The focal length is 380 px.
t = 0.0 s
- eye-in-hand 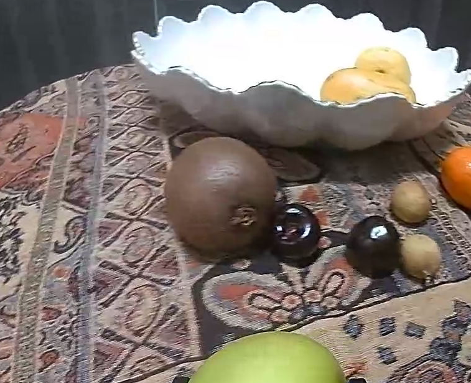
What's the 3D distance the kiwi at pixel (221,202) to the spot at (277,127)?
About 7.9 cm.

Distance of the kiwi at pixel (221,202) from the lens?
About 17.3 cm.

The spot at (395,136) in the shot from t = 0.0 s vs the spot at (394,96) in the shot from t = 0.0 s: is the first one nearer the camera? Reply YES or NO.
NO.

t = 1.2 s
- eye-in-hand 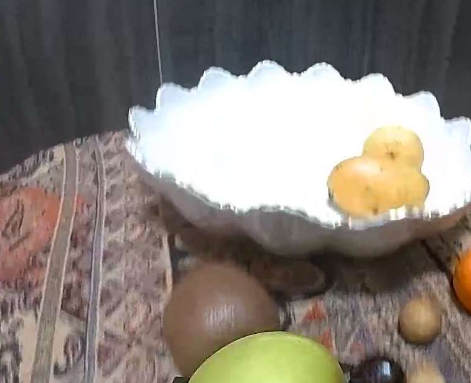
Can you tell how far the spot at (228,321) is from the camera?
About 15.7 cm.

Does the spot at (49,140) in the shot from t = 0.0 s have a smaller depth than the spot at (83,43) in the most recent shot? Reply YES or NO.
YES.

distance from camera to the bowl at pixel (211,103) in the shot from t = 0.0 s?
About 23.5 cm.

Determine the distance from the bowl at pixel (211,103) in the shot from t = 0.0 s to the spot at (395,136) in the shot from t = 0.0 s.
About 12.7 cm.

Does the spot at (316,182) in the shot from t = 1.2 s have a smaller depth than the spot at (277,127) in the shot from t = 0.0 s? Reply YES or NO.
NO.

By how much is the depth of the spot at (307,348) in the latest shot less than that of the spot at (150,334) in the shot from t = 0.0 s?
6.5 cm.

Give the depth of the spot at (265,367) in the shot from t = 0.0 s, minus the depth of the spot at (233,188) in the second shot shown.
-23.3 cm.

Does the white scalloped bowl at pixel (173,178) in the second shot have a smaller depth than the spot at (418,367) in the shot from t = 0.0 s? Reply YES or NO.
NO.

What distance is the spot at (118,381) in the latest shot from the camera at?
About 17.4 cm.

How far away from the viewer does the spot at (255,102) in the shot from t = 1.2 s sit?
About 40.5 cm.

